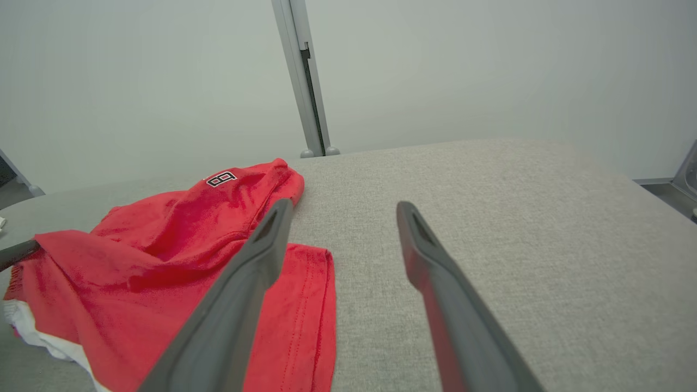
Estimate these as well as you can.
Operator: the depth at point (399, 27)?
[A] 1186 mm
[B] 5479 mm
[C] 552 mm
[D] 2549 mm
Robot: C
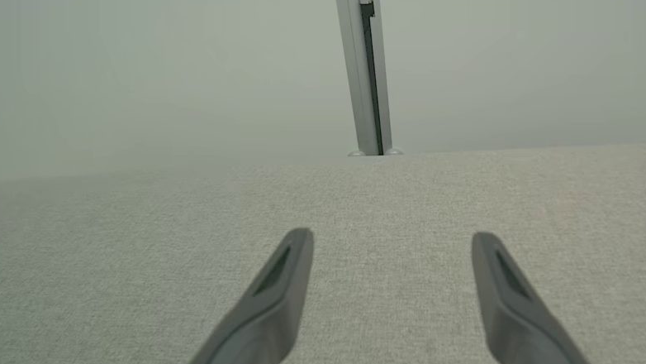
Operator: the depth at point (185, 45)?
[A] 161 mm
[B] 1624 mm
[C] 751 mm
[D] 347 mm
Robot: C
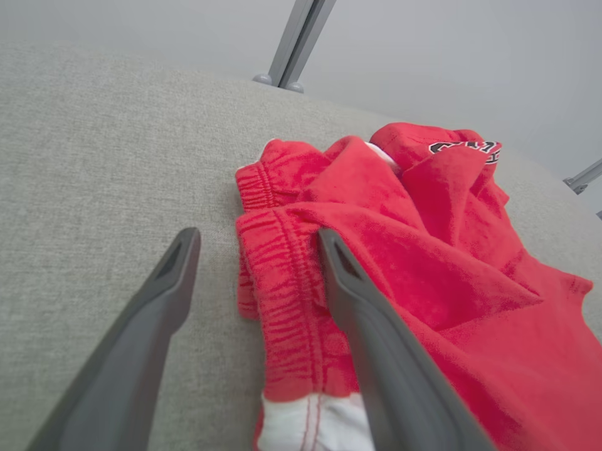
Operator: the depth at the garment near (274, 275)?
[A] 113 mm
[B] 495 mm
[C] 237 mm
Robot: A
